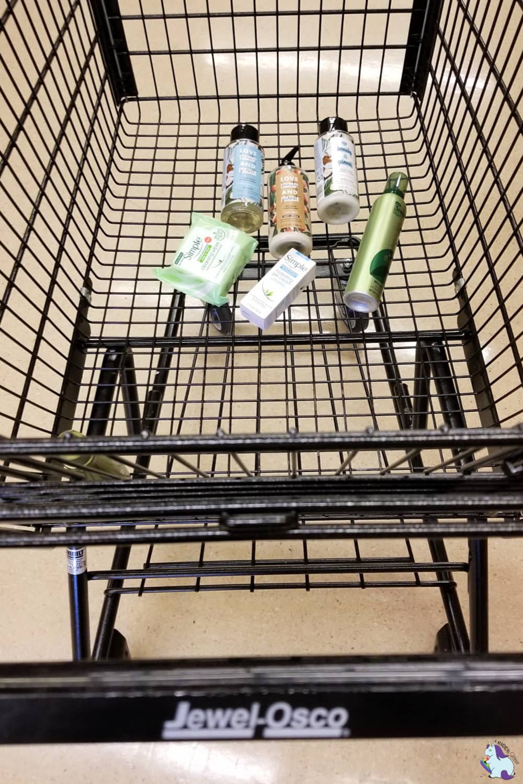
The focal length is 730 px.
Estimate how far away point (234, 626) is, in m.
1.427
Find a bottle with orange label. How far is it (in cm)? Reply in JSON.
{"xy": [289, 208], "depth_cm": 117.5}
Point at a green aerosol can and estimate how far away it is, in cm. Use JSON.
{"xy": [376, 247], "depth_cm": 114.8}
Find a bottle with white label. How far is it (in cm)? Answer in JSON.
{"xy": [243, 180], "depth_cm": 118.9}
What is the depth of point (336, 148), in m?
1.194
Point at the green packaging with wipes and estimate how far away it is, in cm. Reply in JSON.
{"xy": [208, 260], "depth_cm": 114.9}
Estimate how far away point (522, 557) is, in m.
1.494
